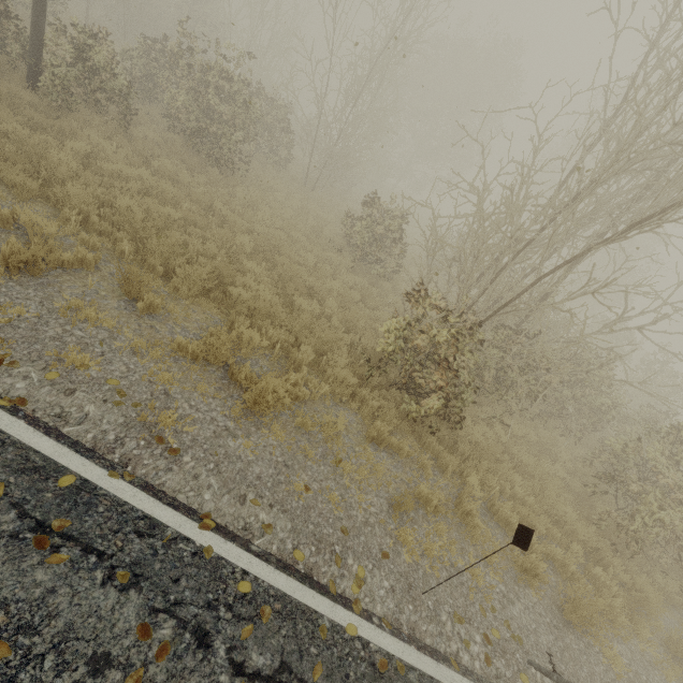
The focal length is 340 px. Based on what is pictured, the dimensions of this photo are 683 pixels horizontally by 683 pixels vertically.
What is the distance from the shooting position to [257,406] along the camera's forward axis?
5.37 meters

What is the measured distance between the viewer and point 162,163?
9.82 m

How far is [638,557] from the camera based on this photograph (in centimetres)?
798

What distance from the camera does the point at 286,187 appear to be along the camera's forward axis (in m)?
15.8

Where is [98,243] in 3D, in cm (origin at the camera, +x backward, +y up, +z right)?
(-628, 179, -444)

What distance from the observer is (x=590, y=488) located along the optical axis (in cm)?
854

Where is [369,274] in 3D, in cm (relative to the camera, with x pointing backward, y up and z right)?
(-1287, 251, 107)

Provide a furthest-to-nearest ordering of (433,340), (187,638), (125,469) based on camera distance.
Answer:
(433,340)
(125,469)
(187,638)

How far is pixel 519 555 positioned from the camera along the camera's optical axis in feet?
19.4

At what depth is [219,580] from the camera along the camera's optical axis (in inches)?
135

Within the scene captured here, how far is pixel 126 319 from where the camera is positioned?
18.1 feet

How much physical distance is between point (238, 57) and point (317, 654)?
1474cm

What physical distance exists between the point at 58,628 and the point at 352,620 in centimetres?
274

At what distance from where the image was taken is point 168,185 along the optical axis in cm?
886

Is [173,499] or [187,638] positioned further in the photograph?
[173,499]

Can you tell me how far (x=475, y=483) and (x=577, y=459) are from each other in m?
6.04

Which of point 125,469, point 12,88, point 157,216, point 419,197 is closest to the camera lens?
point 125,469

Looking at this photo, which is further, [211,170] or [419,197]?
[419,197]

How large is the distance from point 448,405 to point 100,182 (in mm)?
9217

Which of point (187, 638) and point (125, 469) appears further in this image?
point (125, 469)

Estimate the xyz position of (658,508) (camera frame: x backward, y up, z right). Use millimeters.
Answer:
(-7129, -3467, 6590)
